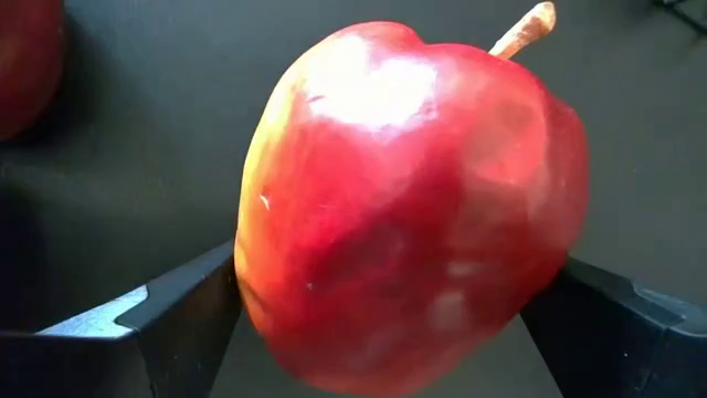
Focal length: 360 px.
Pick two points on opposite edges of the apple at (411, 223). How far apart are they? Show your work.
Actual span ≈ 7.2 cm
Edge pixels: (245, 160), (554, 277)
Span in pixels = √((554 - 245)² + (277 - 160)²) = 330 px
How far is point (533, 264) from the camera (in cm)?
7.0
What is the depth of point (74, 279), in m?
0.116
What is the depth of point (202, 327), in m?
0.079
